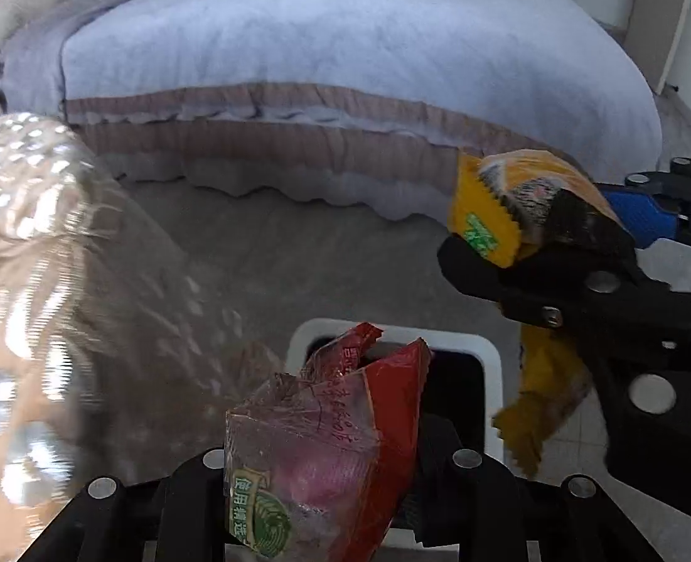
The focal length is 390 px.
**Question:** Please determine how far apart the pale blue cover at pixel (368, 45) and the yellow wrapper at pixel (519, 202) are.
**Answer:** It's about 0.598 m.

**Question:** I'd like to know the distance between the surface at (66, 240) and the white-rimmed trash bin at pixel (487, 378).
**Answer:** Just about 0.343 m.

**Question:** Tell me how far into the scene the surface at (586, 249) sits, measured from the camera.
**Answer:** Somewhere near 0.069 m.

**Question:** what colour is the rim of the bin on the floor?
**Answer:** white

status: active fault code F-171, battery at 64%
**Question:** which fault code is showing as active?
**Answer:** F-171

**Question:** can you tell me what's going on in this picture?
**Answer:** black grippers are holding crumpled food wrappers near a white-rimmed bin on the floor, with a bed behind and something shiny and gold-toned on the left.

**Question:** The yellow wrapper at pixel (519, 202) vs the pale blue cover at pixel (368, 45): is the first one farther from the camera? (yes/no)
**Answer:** no

